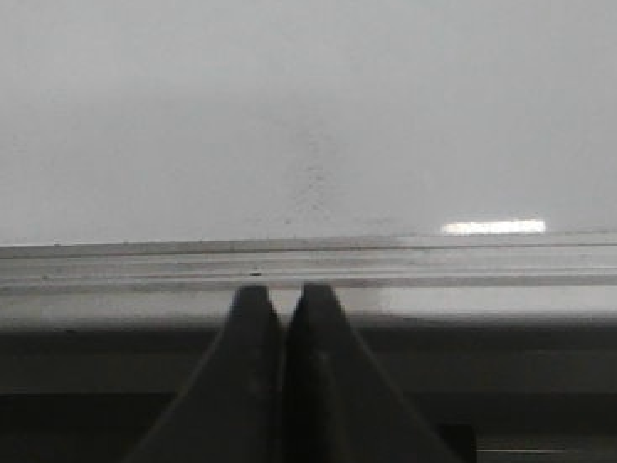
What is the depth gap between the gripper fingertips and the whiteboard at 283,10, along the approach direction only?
10 centimetres from the fingertips.

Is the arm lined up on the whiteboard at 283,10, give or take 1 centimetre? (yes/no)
no

